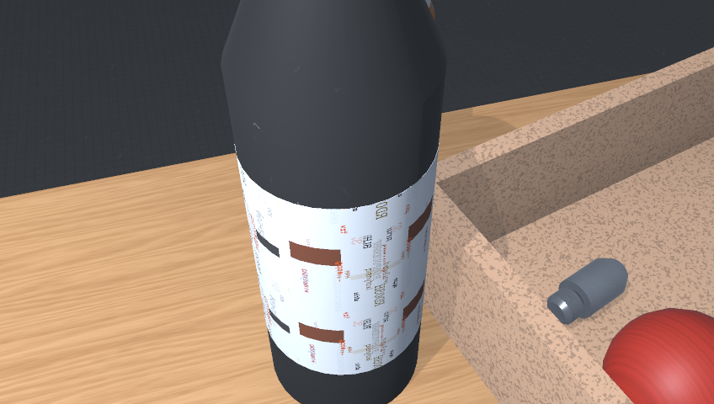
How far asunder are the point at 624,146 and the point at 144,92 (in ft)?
5.772

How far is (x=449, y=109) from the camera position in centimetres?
194.8

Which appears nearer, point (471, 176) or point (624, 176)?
point (471, 176)

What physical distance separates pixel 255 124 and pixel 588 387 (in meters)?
0.164

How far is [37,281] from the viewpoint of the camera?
1.365 feet

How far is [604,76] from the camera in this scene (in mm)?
2040

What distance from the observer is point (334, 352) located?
31.6 centimetres

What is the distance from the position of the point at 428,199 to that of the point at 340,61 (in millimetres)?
81

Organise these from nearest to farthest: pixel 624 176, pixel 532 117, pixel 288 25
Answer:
pixel 288 25, pixel 624 176, pixel 532 117

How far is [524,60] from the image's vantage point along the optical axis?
6.868ft

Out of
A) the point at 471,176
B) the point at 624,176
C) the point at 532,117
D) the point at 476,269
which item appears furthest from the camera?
the point at 532,117

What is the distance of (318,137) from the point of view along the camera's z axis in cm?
22.5

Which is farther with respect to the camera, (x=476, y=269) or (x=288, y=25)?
(x=476, y=269)

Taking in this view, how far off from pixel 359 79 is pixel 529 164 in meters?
0.200

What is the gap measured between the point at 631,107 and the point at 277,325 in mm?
232

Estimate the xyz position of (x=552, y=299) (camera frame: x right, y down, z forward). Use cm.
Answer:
(10.1, 5.0, 38.1)

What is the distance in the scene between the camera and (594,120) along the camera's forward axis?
39.9 centimetres

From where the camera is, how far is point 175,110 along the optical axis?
6.413 feet

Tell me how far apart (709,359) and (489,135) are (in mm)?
233

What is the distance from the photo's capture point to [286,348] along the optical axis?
13.04 inches

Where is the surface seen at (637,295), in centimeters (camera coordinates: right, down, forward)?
(15.4, 5.1, 40.3)

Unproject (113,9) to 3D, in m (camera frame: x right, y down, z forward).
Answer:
(-0.758, -0.598, 2.288)

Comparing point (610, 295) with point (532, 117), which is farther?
point (532, 117)
